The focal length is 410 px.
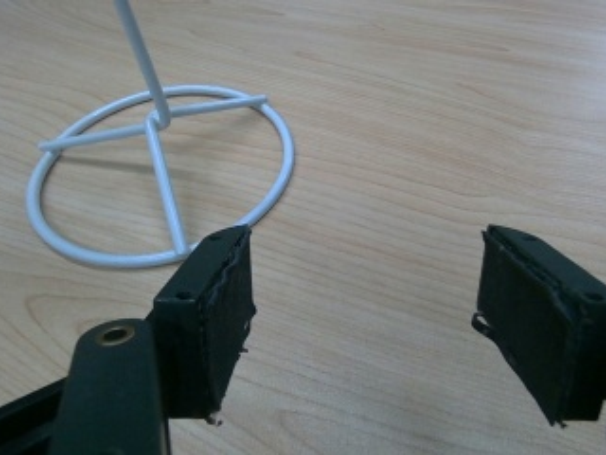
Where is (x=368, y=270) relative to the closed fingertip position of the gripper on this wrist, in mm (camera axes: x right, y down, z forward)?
(11, 12, 62)

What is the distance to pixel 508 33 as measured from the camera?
29.7cm

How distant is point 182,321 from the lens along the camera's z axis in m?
0.069

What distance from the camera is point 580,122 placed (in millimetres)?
226

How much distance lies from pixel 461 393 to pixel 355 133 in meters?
0.146

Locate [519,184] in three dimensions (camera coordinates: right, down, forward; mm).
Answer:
(108, -21, 198)

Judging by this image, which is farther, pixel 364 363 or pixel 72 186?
pixel 72 186

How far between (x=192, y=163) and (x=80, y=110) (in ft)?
0.313

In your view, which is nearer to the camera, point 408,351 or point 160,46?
point 408,351

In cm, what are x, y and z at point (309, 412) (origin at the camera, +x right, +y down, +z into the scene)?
(0.3, 6.3, 13.9)

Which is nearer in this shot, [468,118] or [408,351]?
[408,351]

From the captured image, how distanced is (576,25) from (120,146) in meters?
0.335

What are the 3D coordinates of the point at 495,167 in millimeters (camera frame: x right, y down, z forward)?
(100, -31, 207)

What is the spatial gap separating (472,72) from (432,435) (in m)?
0.227

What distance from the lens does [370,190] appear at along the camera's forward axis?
0.203 meters

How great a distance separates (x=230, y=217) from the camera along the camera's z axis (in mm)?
197

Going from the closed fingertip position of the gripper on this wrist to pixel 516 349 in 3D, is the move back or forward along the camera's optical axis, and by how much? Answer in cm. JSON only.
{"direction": "back", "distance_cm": 2.8}

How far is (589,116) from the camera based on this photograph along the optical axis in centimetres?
22.9

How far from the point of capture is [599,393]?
6.7 cm

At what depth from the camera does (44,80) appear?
0.945 ft

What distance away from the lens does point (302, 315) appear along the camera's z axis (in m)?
0.162

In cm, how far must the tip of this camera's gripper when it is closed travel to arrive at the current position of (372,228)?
7.8

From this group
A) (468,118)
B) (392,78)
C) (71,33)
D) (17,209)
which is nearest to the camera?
(17,209)

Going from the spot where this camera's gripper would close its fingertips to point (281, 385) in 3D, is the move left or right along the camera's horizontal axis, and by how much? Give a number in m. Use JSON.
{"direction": "left", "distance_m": 0.024}

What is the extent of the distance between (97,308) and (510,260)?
156 millimetres

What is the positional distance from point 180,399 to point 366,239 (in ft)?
0.405

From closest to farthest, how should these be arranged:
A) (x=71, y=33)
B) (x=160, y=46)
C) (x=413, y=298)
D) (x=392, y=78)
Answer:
(x=413, y=298) → (x=392, y=78) → (x=160, y=46) → (x=71, y=33)
